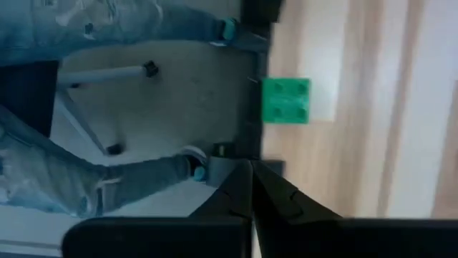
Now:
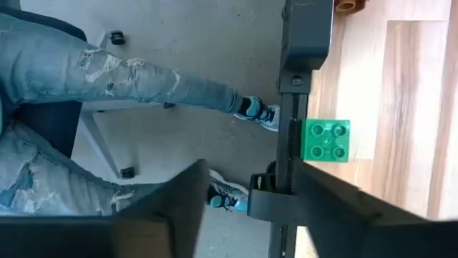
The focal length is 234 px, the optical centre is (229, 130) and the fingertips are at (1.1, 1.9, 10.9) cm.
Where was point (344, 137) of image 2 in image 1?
[304, 97]
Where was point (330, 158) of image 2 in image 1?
[290, 119]
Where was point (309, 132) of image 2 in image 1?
[269, 92]
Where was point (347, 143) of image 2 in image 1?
[307, 103]
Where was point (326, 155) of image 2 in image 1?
[286, 116]
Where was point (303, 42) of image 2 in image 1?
out of view
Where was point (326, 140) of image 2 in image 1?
[286, 99]
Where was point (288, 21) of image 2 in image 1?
out of view
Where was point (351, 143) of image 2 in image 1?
[311, 103]
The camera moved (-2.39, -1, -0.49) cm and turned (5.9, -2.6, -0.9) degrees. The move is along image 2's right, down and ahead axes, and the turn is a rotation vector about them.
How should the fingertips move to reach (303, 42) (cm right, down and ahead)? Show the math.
In image 1: out of view, so can't triangulate
Depth by eye ≈ 13.8 cm
Right of the camera = (x − centre x) × depth / focal length = (303 − 229) × 13.8 / 234 = 4.4 cm
Down from the camera = (y − centre y) × depth / focal length = (42 − 130) × 13.8 / 234 = -5.2 cm
From the fingertips = (right, down, depth) − fingertips = (4.4, -5.2, 13.8) − (1.1, 1.9, 10.9) = (3.3, -7.1, 2.9) cm
If I closed now, would that point be between the fingertips? no
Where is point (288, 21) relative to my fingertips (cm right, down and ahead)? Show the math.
In image 1: out of view, so can't triangulate
Depth by eye ≈ 14.1 cm
Right of the camera = (x − centre x) × depth / focal length = (288 − 229) × 14.1 / 234 = 3.6 cm
Down from the camera = (y − centre y) × depth / focal length = (21 − 130) × 14.1 / 234 = -6.6 cm
From the fingertips = (right, down, depth) − fingertips = (3.6, -6.6, 14.1) − (1.1, 1.9, 10.9) = (2.5, -8.5, 3.2) cm
If I closed now, would that point be between the fingertips? no
